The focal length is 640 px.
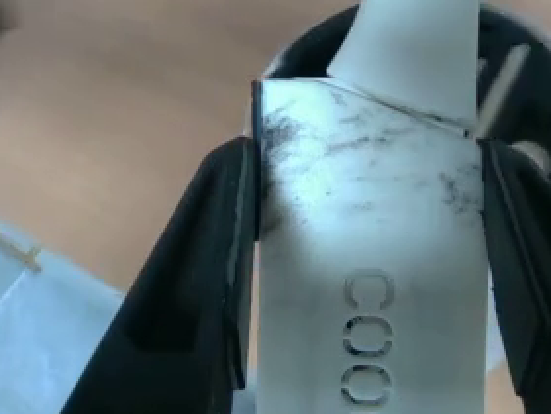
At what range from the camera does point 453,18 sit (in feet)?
0.397

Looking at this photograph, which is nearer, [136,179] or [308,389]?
[308,389]

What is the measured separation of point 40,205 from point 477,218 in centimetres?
50.7

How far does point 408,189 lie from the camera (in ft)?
0.389

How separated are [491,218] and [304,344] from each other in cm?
4.2

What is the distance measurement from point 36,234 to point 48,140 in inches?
3.94

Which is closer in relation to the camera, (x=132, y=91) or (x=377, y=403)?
(x=377, y=403)

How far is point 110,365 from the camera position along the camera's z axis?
0.263ft

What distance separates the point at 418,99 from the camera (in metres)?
0.119

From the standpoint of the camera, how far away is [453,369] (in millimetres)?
122

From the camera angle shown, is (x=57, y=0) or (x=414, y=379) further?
(x=57, y=0)

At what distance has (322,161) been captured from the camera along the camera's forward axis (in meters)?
0.119

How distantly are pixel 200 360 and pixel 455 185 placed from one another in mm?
62

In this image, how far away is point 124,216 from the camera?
1.772 feet

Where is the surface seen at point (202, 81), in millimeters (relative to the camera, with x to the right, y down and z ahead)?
(-67, -118, 599)

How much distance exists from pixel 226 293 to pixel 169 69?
552 mm

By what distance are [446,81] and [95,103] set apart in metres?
0.538

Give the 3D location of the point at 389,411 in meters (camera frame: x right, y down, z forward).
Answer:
(0.022, 0.039, 0.123)

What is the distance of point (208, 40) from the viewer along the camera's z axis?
626 millimetres

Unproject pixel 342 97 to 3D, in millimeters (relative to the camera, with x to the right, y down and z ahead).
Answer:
(13, -21, 120)

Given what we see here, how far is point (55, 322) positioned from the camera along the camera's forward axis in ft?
4.768
